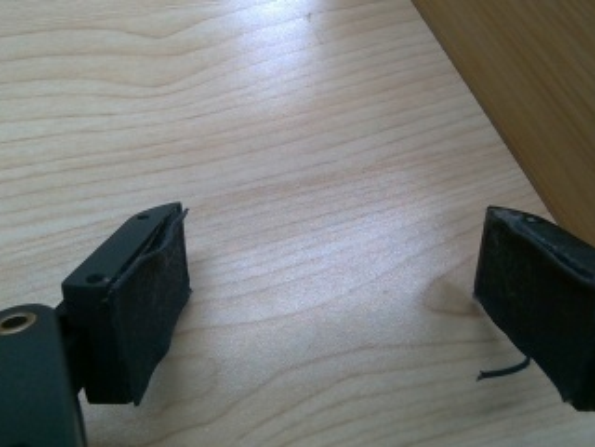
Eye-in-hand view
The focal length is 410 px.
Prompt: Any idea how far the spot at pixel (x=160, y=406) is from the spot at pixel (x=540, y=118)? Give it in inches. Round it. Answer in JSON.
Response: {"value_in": 5}

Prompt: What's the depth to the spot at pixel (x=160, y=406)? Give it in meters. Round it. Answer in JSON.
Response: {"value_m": 0.09}

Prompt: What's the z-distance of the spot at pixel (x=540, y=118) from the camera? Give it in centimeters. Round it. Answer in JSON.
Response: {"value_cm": 12}

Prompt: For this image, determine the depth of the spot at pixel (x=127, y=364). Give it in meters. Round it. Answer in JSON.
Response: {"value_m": 0.06}

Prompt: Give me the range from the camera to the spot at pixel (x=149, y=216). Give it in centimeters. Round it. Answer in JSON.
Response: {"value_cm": 8}

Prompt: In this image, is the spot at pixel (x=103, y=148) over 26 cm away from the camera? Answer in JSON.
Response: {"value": false}

